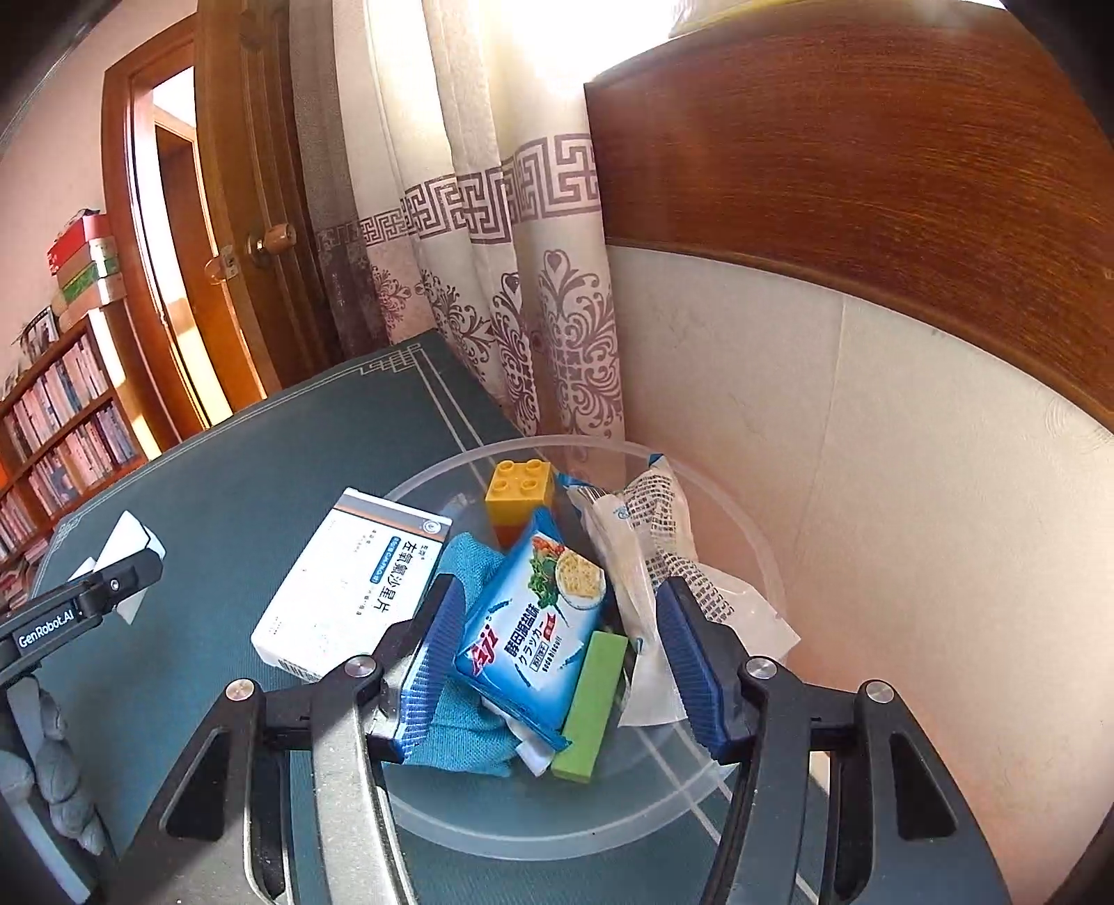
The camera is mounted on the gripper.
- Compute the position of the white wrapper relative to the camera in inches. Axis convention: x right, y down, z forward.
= (1.7, 1.0, 7.4)
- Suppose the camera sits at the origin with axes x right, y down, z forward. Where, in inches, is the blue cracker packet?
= (-0.3, 2.3, 6.1)
